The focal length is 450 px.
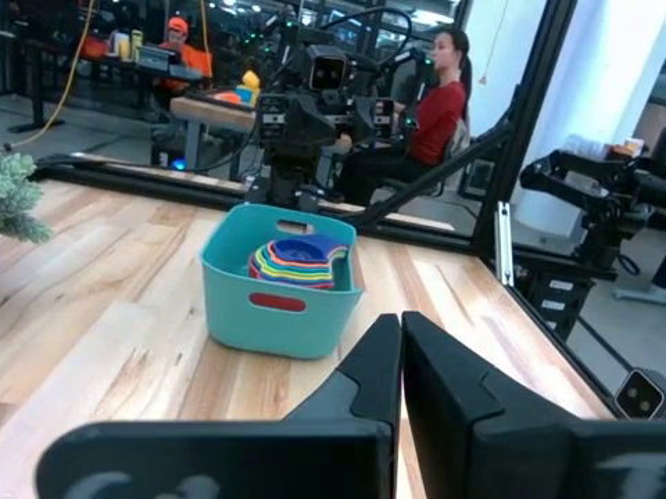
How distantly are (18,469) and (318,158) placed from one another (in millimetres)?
560

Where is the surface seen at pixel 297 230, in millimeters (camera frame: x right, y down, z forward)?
(-43, -23, 566)

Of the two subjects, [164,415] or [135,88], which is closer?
[164,415]

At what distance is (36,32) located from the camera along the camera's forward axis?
3.35 metres

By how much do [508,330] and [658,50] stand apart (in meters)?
3.46

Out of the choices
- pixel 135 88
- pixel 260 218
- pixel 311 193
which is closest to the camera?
pixel 260 218

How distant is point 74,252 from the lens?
20.52 inches

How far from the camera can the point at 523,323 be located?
22.78 inches

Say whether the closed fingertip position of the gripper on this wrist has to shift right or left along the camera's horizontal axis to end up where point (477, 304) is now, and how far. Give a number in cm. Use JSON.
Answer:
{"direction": "right", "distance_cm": 18.3}

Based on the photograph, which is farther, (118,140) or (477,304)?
(118,140)

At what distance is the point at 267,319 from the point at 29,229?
0.22 meters

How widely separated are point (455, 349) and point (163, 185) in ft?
2.52

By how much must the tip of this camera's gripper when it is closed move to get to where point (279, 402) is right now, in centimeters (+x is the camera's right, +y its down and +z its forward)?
(-5.8, 10.1, 24.9)

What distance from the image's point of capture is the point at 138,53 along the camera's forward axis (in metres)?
3.28

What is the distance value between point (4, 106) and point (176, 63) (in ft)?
5.15

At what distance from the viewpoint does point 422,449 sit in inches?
3.33

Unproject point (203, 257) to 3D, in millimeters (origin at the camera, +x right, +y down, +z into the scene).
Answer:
(-112, 7, 396)

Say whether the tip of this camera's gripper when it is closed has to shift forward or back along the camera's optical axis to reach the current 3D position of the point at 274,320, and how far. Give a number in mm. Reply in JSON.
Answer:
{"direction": "forward", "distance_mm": 277}

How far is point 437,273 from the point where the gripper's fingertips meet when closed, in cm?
59.2

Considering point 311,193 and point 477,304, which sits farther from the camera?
point 311,193

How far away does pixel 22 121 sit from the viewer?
137.07 inches

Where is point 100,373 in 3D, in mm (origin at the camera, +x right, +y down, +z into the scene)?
(-177, 95, 351)

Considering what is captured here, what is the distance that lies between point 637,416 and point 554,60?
547mm

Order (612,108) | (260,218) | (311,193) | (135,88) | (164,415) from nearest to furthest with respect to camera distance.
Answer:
1. (164,415)
2. (260,218)
3. (311,193)
4. (612,108)
5. (135,88)

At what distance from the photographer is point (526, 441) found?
4.3 cm

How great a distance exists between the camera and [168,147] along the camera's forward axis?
2.69 m

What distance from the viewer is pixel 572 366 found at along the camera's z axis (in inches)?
19.55
